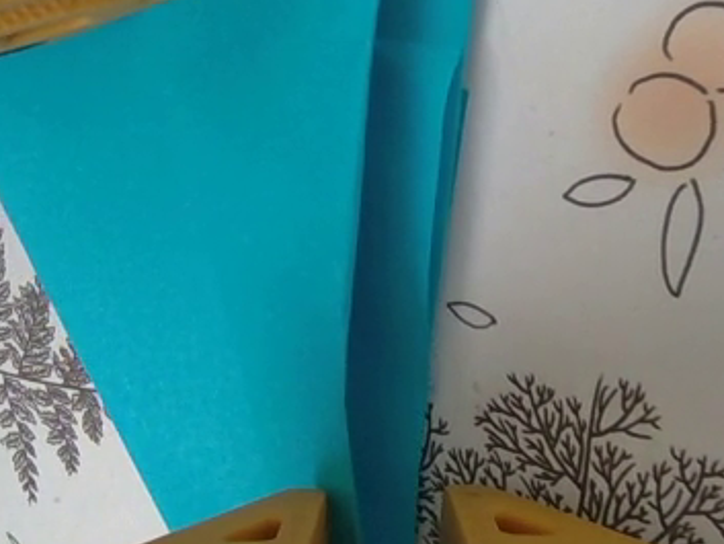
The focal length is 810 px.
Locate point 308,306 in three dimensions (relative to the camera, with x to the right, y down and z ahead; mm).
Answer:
(-6, 4, 98)

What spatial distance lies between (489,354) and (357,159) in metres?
0.026

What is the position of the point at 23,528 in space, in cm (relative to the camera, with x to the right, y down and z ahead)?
(-5.6, 4.2, 13.6)

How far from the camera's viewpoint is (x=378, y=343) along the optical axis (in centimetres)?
9.3

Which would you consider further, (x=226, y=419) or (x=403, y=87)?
(x=226, y=419)

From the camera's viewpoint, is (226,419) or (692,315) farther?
(226,419)

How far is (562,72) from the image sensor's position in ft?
0.262

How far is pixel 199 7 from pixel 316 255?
1.30 inches

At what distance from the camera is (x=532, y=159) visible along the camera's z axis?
8.3cm

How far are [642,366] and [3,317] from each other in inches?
3.89

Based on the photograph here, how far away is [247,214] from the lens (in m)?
0.099

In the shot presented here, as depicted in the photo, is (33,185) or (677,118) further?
(33,185)

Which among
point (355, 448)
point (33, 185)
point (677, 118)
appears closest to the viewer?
point (677, 118)

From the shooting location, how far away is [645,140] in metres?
0.077

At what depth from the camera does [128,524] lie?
12.4cm

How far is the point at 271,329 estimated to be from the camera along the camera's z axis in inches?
3.98

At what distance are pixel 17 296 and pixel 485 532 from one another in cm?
8.4

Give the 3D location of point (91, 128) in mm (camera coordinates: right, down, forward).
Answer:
(-37, -20, 110)

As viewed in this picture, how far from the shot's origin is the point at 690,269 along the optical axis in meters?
0.077

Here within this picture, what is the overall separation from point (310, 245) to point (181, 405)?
0.032m

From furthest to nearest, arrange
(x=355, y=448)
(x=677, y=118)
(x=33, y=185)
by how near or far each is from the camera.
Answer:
(x=33, y=185) > (x=355, y=448) > (x=677, y=118)

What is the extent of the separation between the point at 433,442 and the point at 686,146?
0.043m

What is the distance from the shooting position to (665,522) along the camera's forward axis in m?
0.082
